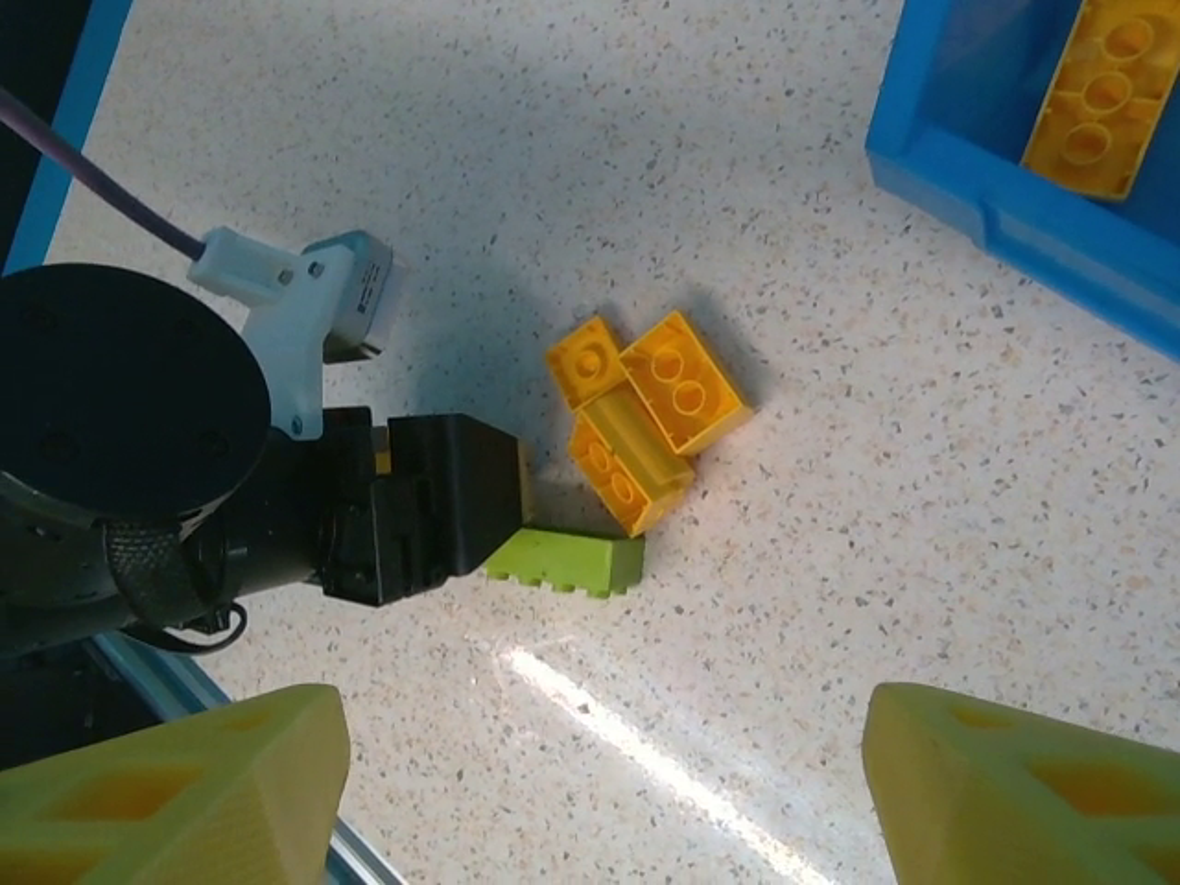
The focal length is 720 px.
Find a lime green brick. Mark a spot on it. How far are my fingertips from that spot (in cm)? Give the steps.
Where the fingertips would meet: pixel (603, 718), depth ≈ 9.3 cm
Lime green brick: pixel (566, 561), depth ≈ 28.5 cm
Ahead = object depth - fingertip depth = 28.5 - 9.3 = 19.2 cm
Right of the fingertips ≈ -1.2 cm
Down from the fingertips ≈ 0.9 cm
Total distance = √(ahead² + right² + down²) = √(19.2² + (-1.2)² + 0.9²) = 19.3 cm
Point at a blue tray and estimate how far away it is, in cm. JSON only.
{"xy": [972, 63], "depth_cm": 20.5}
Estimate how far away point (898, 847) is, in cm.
8.4
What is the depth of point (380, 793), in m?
0.357
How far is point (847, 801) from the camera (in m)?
0.260
